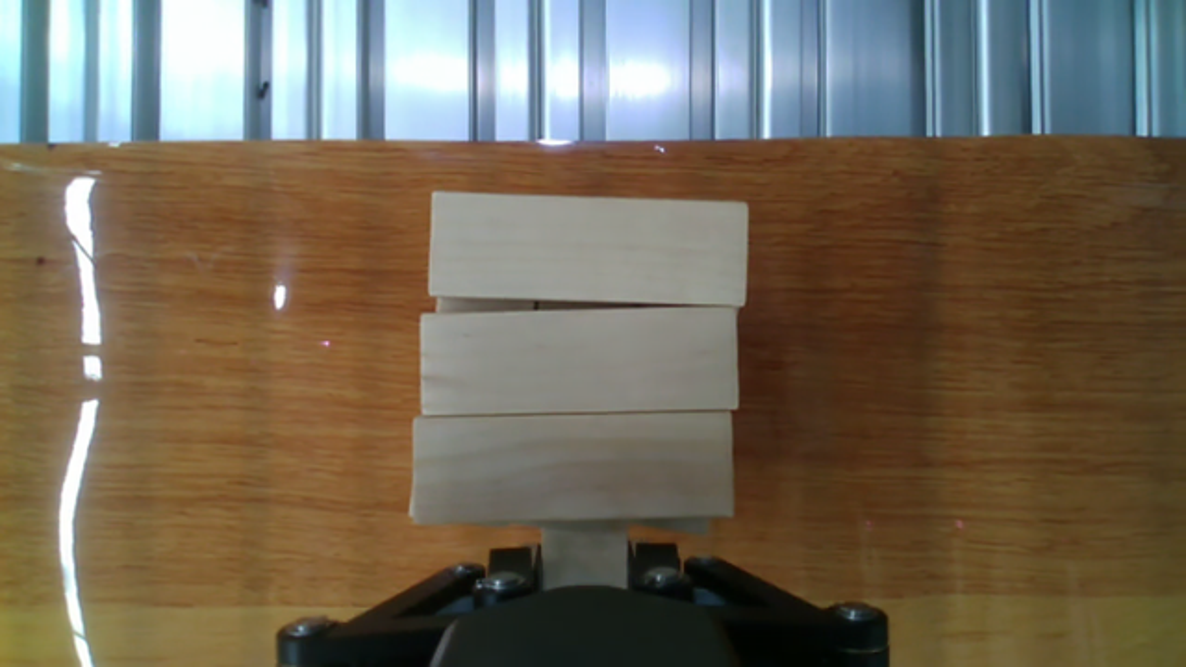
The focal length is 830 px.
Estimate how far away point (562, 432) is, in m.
0.198
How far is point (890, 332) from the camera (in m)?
0.299
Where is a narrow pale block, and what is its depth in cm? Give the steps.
Location: (558, 249)
Edge pixels: (430, 244), (745, 254)
Apparent size = sqrt((745 - 430)**2 + (254 - 244)**2) = 315 px
Real size ~ 7.5 cm
Depth = focal length * real size / apparent size = 830 * 7.5 / 315 = 19.8 cm
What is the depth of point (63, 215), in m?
0.295
